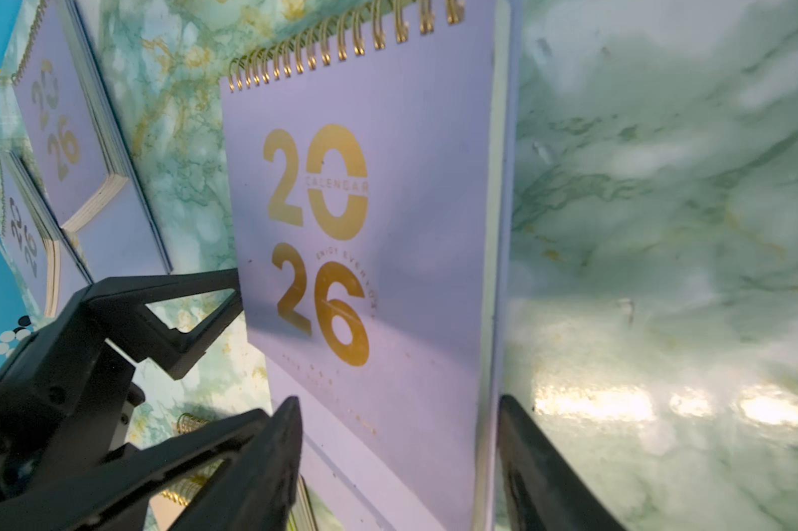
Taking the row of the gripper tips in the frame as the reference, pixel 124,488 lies below it.
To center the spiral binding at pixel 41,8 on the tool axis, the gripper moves 256mm left and 110mm up.
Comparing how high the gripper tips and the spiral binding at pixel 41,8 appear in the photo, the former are lower.
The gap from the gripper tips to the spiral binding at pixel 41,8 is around 355mm.
